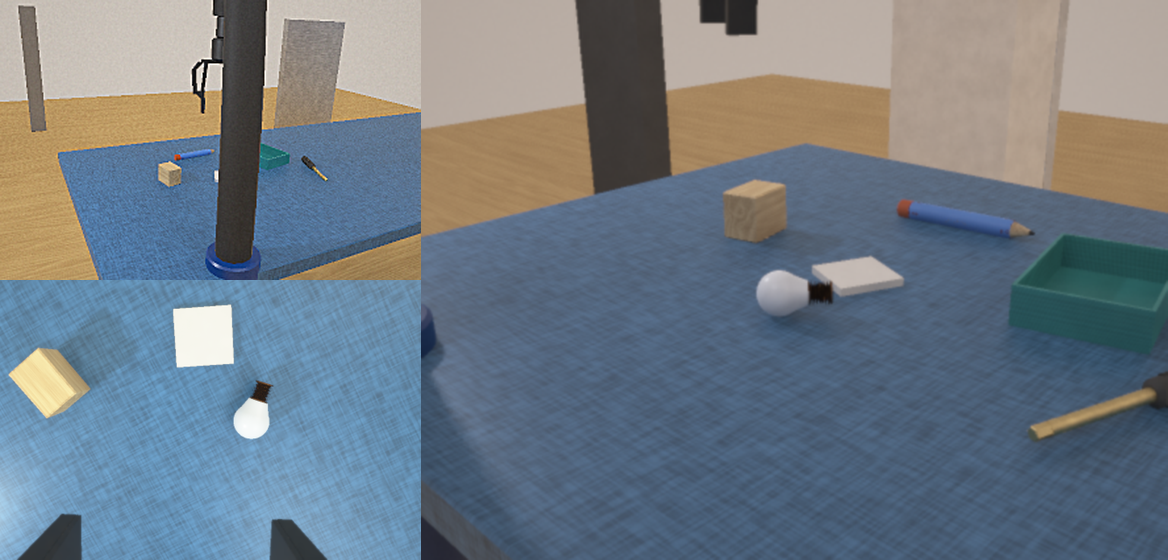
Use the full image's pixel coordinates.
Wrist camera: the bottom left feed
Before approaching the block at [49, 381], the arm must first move 11 cm left and 5 cm up.
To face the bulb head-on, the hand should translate 7 cm right and 3 cm up.
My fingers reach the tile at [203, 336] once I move 2 cm right, 10 cm up and 18 cm forward.
